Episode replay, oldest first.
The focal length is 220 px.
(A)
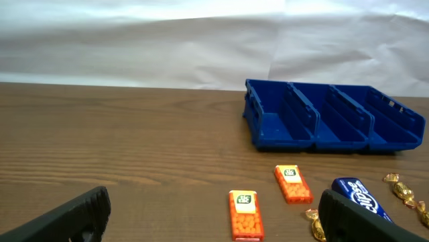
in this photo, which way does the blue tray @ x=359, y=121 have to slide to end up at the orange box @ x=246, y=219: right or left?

left

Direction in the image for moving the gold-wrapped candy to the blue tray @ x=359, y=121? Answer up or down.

up

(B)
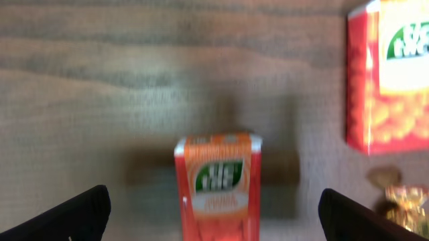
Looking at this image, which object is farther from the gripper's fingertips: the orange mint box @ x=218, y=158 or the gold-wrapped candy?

the gold-wrapped candy

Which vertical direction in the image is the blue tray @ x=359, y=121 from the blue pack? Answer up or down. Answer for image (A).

up

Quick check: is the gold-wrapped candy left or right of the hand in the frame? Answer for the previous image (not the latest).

right

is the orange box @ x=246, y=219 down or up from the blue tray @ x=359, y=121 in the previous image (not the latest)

down

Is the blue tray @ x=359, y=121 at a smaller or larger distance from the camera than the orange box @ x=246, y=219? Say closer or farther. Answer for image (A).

farther

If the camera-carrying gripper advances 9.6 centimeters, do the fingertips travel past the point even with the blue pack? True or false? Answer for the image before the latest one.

false

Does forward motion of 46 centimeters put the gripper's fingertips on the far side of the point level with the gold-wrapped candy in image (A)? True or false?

true

